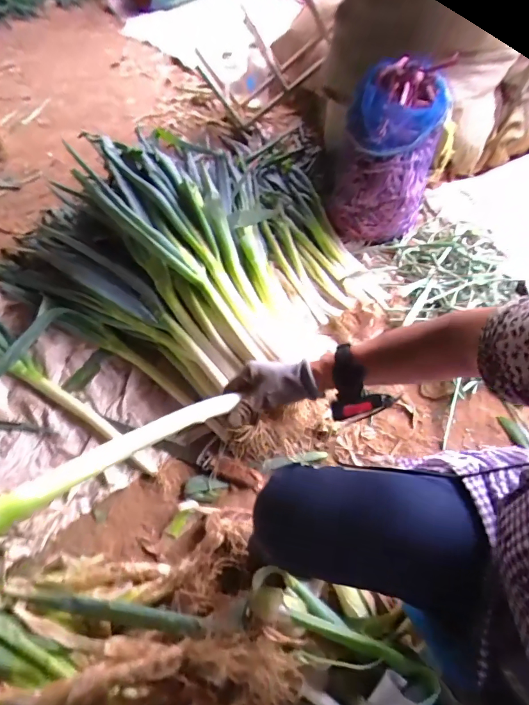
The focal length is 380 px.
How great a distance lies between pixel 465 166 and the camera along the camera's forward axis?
3.679 ft

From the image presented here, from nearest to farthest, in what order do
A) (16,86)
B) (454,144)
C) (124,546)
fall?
(124,546) → (454,144) → (16,86)

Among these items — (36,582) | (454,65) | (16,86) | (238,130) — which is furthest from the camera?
(16,86)

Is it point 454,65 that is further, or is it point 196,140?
point 196,140

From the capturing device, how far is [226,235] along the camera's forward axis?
951 millimetres

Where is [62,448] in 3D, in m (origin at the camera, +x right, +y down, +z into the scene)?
(-0.475, 0.225, 0.889)

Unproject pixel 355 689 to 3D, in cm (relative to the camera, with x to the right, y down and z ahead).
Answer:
(14.2, 52.6, 58.9)

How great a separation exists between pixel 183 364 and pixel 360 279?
21.13 inches

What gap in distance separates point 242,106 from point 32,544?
171.6 centimetres

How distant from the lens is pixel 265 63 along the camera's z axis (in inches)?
61.01

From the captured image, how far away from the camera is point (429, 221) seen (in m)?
1.165

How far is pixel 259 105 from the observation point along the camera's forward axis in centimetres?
163.7

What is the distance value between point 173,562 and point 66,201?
1.135 meters

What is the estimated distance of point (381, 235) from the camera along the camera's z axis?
110.2cm

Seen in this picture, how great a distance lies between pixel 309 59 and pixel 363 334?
130.2 cm

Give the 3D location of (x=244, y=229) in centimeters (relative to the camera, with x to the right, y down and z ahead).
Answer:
(-5.3, -33.6, 103.4)

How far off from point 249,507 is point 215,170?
0.963m

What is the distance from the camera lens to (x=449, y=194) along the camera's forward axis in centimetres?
123.4

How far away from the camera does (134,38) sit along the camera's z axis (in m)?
2.215

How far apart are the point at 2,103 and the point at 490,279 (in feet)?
7.839

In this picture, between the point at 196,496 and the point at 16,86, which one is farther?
the point at 16,86

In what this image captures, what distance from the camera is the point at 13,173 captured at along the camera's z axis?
5.007 feet

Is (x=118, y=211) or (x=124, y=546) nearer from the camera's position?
(x=124, y=546)
